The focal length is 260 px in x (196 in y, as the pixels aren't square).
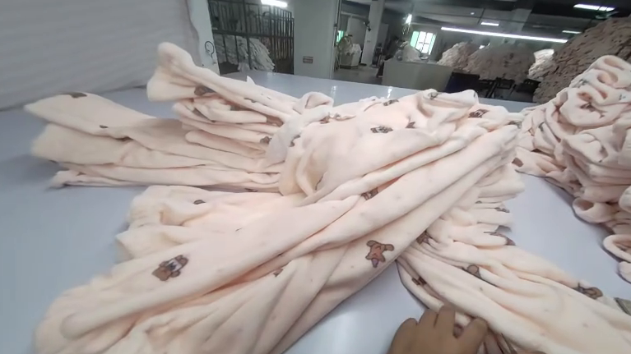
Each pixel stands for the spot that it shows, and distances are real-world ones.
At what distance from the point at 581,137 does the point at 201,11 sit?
205.1 centimetres

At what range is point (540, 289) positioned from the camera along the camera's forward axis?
26.3 centimetres

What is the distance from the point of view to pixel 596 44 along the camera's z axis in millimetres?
2868

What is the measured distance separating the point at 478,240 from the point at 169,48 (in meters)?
0.628

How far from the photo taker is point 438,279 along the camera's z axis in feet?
1.068

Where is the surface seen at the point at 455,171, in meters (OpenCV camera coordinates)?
(0.189, -0.009, 0.326)

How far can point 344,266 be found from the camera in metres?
0.310

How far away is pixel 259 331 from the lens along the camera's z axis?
25.0 cm

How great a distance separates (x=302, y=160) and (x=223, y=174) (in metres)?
0.186

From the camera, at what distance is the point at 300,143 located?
17.76 inches

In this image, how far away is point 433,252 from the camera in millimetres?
349

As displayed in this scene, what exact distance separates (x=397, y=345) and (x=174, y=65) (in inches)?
23.85

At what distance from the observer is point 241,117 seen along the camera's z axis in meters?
0.470

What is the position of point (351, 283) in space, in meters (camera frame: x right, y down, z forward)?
(0.044, 0.169, 0.307)

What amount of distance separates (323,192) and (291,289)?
166mm

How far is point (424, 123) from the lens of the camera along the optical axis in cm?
35.1

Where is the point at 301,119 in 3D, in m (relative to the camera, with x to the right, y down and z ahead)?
(-0.023, -0.139, 0.469)
